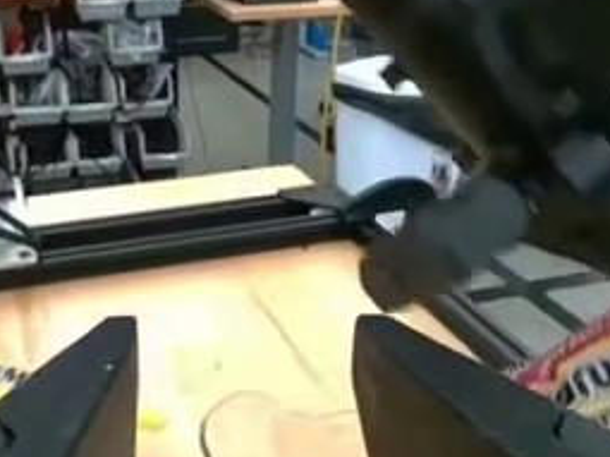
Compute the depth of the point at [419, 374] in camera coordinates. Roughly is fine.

From where the picture was taken, the point at [419, 374] is about 9 cm away.

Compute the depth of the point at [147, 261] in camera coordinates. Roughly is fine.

From where the picture was taken, the point at [147, 261] is about 66 cm away.

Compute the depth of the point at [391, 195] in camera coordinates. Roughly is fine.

From where the picture was taken, the point at [391, 195] is about 74 cm away.

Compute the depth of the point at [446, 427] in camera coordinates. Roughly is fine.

From where the picture was taken, the point at [446, 427] is about 8 cm away.

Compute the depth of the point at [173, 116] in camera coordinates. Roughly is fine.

From where the picture was taken, the point at [173, 116] is about 233 cm away.

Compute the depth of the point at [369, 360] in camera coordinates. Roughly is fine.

From where the picture was taken, the point at [369, 360] is about 10 cm away.

